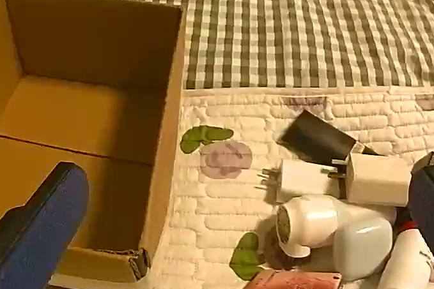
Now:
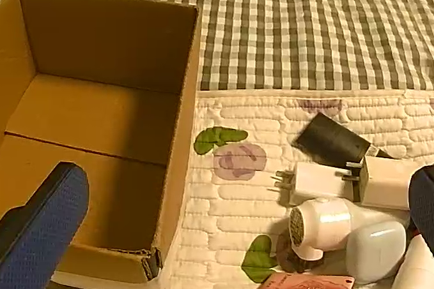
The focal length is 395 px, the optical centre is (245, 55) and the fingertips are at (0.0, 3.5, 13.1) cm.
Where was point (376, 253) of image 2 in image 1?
[363, 249]
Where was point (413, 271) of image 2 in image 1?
[399, 267]
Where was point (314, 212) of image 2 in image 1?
[300, 210]
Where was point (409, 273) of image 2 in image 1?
[396, 269]
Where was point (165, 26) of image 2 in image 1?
[149, 26]
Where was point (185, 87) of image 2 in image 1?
[170, 87]
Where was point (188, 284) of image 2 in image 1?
[177, 283]
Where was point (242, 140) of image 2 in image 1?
[228, 138]
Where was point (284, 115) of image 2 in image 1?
[269, 113]
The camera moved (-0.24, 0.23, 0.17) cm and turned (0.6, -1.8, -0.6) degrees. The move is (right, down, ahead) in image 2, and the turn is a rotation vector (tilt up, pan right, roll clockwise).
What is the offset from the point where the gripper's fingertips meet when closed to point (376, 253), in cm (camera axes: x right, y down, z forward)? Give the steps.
Same point in image 1: (363, 249)
Lens distortion: too large to triangulate
Estimated depth ≈ 25.0 cm
Right of the camera ≈ 9.5 cm
Down from the camera ≈ 14.4 cm
Offset = (right, down, depth) - fingertips = (9.5, 14.4, 25.0) - (0.0, 3.5, 13.1) = (9.5, 10.9, 11.9) cm
Between the fingers? no
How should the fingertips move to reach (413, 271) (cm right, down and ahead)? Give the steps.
Same point in image 1: (399, 267)
Lens distortion: too large to triangulate
Estimated depth ≈ 22.9 cm
Right of the camera ≈ 11.8 cm
Down from the camera ≈ 15.2 cm
Offset = (right, down, depth) - fingertips = (11.8, 15.2, 22.9) - (0.0, 3.5, 13.1) = (11.8, 11.7, 9.8) cm
Between the fingers? no
